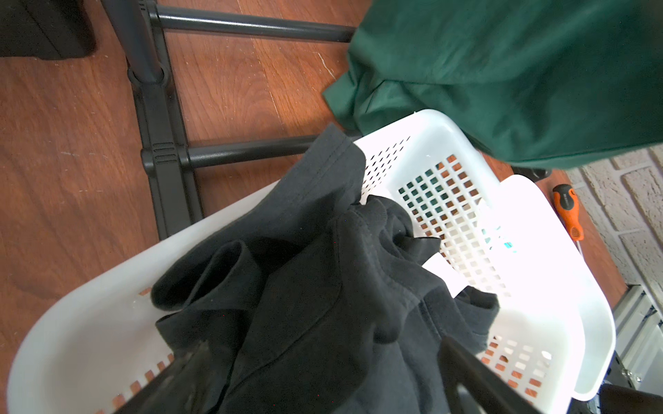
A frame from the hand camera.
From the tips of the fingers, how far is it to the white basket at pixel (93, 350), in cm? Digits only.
11.9
